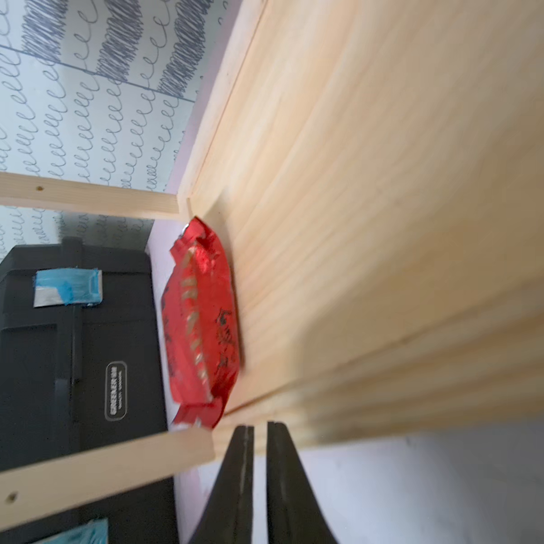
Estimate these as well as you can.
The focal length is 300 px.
distance from fingertips to the red foil pouch (metres):
0.07
